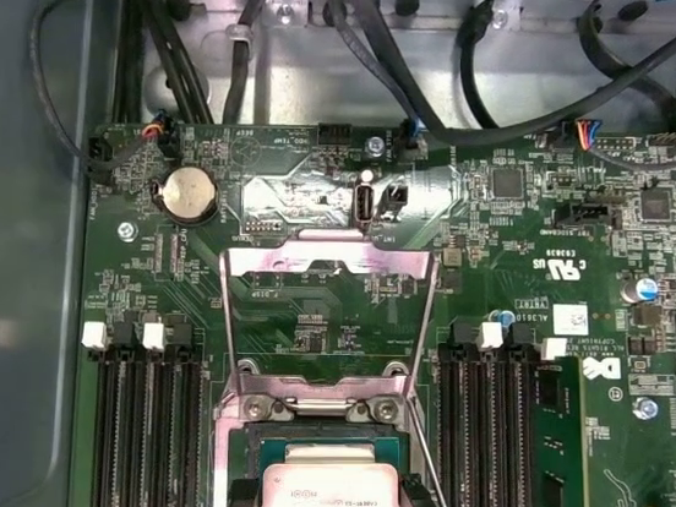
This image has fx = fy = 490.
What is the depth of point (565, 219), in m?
0.182
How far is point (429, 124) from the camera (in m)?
0.168
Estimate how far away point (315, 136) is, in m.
0.190
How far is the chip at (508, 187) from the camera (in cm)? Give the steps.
Real size ≈ 1.2 cm
Endpoints: (508, 168), (508, 199)
Size in pixels = 199 − 168 = 31 px
Depth = focal length × real size / size in pixels = 490 × 1.2 / 31 = 19.0 cm
